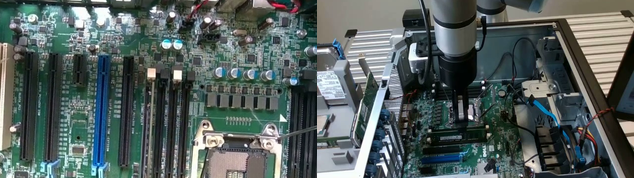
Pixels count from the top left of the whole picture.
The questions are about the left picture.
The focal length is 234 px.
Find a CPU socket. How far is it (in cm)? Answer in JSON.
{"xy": [236, 177], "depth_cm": 19.6}
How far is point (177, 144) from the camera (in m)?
0.197
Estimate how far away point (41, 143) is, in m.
0.198
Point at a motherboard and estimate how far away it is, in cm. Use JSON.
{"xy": [84, 133], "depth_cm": 19.9}
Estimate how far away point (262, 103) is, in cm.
19.2
